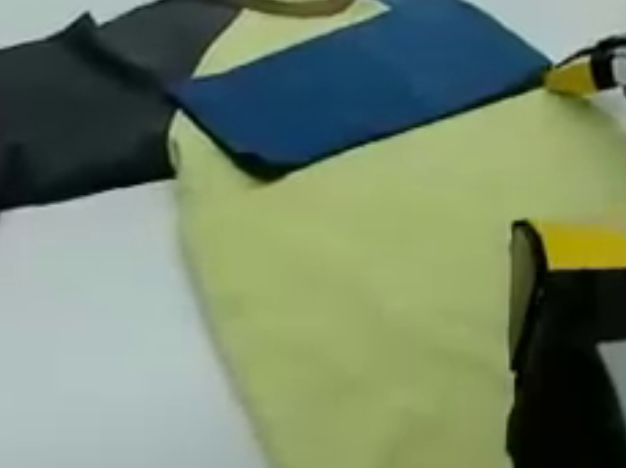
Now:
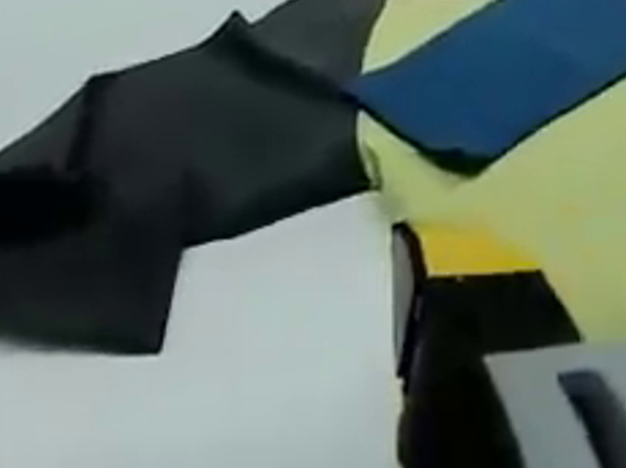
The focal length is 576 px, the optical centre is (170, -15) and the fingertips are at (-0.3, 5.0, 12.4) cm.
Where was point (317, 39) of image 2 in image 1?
[158, 44]
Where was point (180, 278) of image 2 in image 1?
out of view
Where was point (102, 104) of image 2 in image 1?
out of view
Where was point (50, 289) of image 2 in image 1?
out of view
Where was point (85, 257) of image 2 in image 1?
out of view
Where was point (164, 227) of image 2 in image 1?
out of view
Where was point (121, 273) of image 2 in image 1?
out of view
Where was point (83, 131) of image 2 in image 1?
out of view
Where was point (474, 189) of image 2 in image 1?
[271, 192]
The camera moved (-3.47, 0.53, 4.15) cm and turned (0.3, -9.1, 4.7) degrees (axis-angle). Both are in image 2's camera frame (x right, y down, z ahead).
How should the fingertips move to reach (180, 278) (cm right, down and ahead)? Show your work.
In image 1: out of view, so can't triangulate
Depth by eye ≈ 20.7 cm
Right of the camera ≈ 0.4 cm
Down from the camera ≈ 11.6 cm
From the fingertips = (right, down, depth) − fingertips = (0.4, 11.6, 20.7) − (-0.3, 5.0, 12.4) = (0.7, 6.6, 8.3) cm
Between the fingers? no
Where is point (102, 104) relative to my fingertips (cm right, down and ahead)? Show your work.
In image 1: out of view, so can't triangulate
Depth by eye ≈ 30.1 cm
Right of the camera = (x − centre x) × depth / focal length = (102 − 170) × 30.1 / 576 = -3.6 cm
Down from the camera = (y − centre y) × depth / focal length = (104 − (-15)) × 30.1 / 576 = 6.2 cm
From the fingertips = (right, down, depth) − fingertips = (-3.6, 6.2, 30.1) − (-0.3, 5.0, 12.4) = (-3.3, 1.2, 17.7) cm
Between the fingers? no
